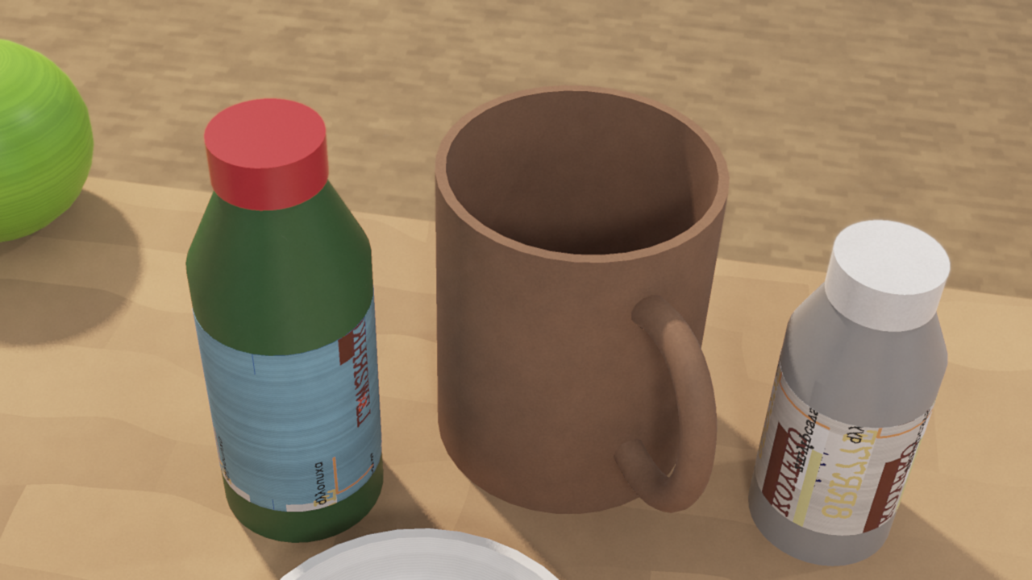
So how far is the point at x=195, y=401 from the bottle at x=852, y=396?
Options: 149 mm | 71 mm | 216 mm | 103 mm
216 mm

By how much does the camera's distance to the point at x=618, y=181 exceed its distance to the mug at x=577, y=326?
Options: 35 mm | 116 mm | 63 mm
63 mm

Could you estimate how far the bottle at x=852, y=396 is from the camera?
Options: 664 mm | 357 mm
357 mm

